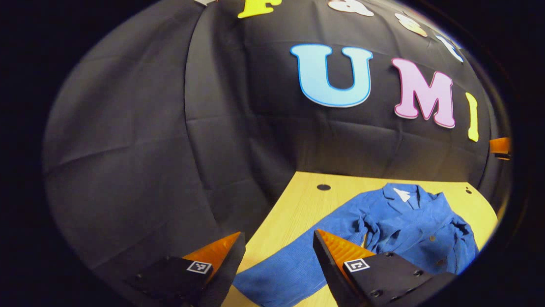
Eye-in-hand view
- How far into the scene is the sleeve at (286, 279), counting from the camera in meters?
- 0.186 m.
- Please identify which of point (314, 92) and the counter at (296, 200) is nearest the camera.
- The counter at (296, 200).
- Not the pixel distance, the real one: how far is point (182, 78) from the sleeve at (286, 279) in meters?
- 0.837 m.
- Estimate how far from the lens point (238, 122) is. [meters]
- 0.708 m.
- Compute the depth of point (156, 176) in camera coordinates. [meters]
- 0.469 m.
